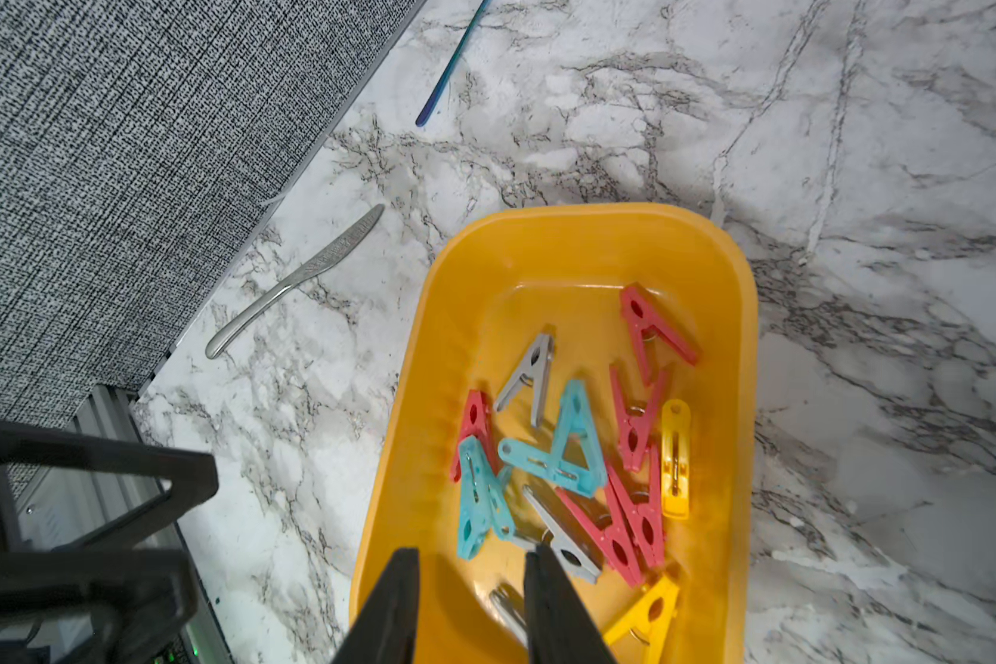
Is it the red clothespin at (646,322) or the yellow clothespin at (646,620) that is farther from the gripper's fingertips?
red clothespin
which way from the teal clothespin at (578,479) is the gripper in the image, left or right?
left
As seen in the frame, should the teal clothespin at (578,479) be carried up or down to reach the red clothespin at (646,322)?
up
